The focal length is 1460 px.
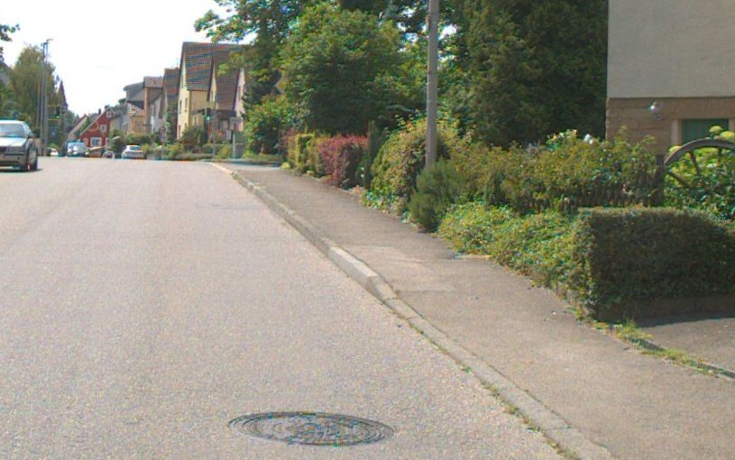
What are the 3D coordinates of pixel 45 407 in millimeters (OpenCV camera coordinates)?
(-1612, 848, 7272)

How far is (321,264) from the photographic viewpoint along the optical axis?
15261mm

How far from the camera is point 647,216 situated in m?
11.8

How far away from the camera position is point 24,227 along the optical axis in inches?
754

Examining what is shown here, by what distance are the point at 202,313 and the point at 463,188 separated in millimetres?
7482

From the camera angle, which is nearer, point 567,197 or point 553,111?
point 567,197

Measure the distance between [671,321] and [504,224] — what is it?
488cm

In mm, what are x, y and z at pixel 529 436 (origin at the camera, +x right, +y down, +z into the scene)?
(761, 928, 7161)

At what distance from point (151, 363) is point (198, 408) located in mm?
1368

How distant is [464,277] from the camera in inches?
521

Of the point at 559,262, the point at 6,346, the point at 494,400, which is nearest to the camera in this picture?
the point at 494,400

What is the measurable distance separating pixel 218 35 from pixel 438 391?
2259 inches

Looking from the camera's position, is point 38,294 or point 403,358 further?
point 38,294

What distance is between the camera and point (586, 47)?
45.3 metres

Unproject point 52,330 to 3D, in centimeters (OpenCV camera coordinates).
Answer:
(-215, 66, 989)

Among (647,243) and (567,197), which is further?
(567,197)

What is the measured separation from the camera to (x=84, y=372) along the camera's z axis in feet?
27.4

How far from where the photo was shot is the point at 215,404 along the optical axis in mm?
7564

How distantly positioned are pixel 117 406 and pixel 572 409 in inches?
89.6

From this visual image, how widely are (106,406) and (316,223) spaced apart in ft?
40.7

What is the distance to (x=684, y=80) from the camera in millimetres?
27062

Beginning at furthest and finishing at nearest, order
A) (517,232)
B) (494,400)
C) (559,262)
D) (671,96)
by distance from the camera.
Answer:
1. (671,96)
2. (517,232)
3. (559,262)
4. (494,400)

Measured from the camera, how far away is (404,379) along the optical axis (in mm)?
8427
